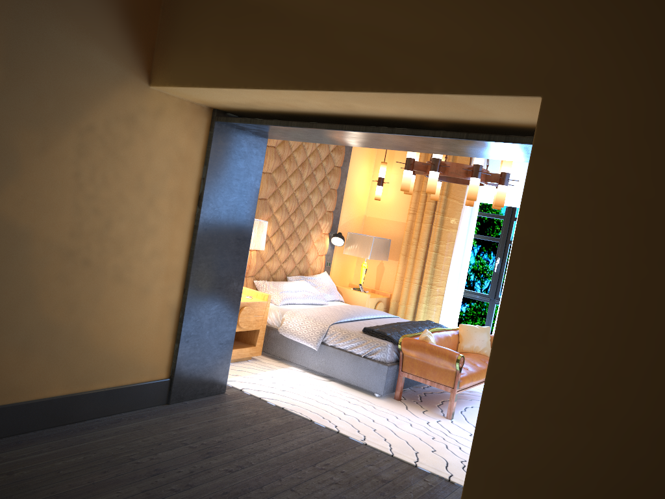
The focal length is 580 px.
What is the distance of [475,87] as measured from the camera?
2456 mm

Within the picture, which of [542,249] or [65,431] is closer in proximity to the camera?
[542,249]

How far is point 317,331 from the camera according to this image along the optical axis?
5.71 m

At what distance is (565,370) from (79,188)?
283cm

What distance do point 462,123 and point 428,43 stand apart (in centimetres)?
61

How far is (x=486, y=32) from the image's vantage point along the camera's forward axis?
244cm

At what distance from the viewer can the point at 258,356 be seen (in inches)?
239

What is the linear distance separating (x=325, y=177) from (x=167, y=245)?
3.56m

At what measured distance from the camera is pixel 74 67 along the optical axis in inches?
129

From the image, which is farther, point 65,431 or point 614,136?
point 65,431

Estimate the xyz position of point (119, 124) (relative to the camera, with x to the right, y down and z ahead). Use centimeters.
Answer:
(-132, -85, 357)

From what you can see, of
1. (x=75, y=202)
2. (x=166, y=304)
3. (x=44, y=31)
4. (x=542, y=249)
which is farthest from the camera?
(x=166, y=304)

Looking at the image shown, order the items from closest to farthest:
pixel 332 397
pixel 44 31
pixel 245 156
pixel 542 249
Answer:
pixel 542 249, pixel 44 31, pixel 245 156, pixel 332 397

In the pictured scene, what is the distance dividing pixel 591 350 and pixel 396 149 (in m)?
2.13

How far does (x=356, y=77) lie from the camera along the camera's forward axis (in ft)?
9.18

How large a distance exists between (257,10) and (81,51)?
1.04 metres

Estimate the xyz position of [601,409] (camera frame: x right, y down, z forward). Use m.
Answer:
(0.99, 0.55, 2.13)

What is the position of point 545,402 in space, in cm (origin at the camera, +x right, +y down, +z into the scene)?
(83, 55, 224)

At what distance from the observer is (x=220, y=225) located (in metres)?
4.36

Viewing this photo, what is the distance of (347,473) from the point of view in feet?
12.0

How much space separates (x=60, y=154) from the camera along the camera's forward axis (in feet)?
10.8

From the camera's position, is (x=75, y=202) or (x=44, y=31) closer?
(x=44, y=31)

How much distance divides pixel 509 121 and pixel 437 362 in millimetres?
2801
